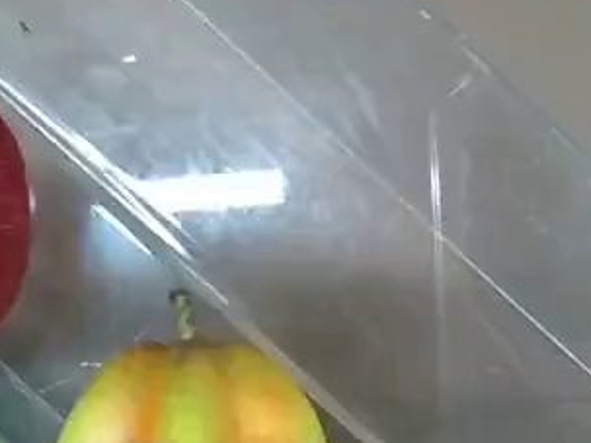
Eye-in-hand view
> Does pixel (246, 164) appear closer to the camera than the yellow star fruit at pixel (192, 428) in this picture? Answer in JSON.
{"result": false}
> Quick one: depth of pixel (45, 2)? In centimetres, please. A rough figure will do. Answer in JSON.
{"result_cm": 30}
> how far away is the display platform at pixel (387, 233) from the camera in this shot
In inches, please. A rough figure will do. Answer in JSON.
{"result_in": 12}
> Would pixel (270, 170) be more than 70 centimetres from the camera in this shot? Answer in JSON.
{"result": false}
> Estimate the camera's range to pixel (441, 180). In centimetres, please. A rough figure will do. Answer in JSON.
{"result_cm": 31}
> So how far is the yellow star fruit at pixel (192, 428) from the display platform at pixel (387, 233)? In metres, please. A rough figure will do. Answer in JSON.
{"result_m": 0.18}
